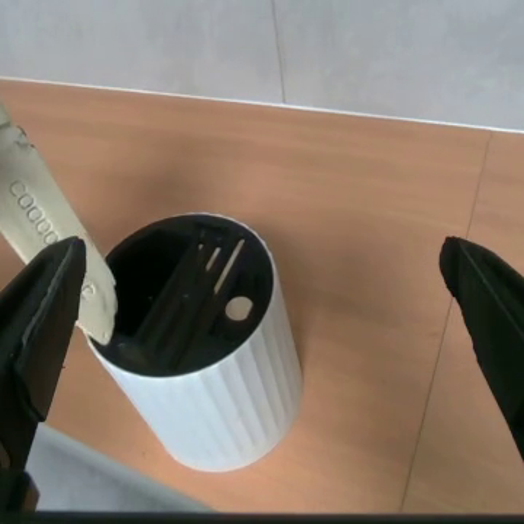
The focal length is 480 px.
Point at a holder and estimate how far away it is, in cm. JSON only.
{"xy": [210, 386], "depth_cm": 34.1}
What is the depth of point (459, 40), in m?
0.585
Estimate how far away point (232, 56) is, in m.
0.749
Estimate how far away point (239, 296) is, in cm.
35.7
